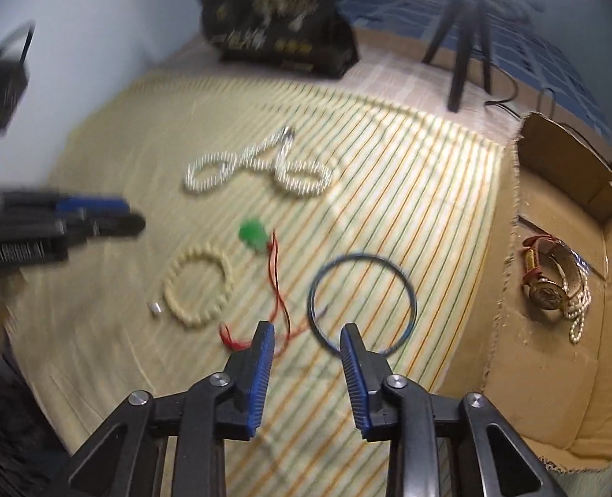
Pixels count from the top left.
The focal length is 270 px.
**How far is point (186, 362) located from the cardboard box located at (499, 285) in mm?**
About 196mm apart.

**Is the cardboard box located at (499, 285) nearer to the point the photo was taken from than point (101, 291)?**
yes

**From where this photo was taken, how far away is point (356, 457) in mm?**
It's about 126mm away.

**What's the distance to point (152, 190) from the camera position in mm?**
Its depth is about 235mm.

